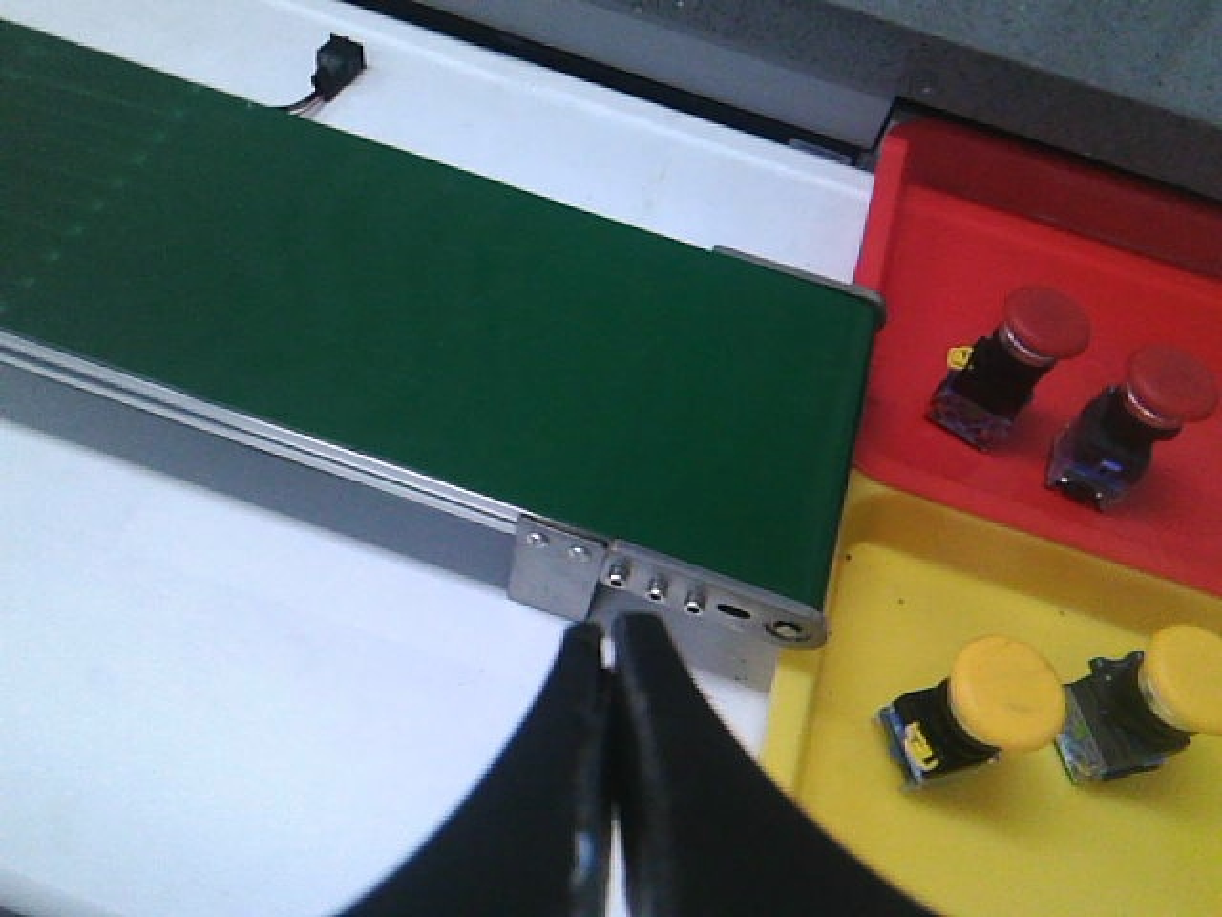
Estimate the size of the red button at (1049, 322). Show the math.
Actual size ≈ 3.7 cm
Opposite edges: (1005, 322), (1089, 322)
Size in pixels = 1089 − 1005 = 84 px
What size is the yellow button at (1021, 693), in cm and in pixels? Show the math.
Actual size ≈ 3.8 cm
Opposite edges: (949, 693), (1062, 693)
Size in pixels = 1062 − 949 = 113 px
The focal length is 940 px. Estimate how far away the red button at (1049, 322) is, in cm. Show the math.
Depth = focal length × actual size / size in pixels = 940 × 3.7 / 84 = 41.4 cm
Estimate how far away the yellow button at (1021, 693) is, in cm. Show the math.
Depth = focal length × actual size / size in pixels = 940 × 3.8 / 113 = 31.6 cm
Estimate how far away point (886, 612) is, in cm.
39.6
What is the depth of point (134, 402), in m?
0.34
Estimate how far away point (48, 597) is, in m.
0.36
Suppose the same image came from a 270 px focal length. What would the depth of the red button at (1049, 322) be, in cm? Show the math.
Depth = focal length × actual size / size in pixels = 270 × 3.7 / 84 = 11.9 cm
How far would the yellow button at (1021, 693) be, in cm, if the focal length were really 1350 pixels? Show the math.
Depth = focal length × actual size / size in pixels = 1350 × 3.8 / 113 = 45.4 cm
